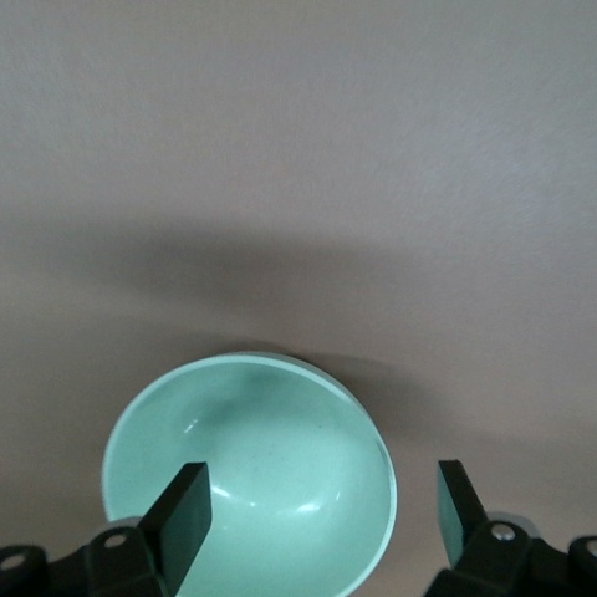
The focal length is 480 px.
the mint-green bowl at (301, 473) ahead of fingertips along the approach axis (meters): 0.09
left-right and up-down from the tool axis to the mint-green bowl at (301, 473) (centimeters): 2 left / 5 down
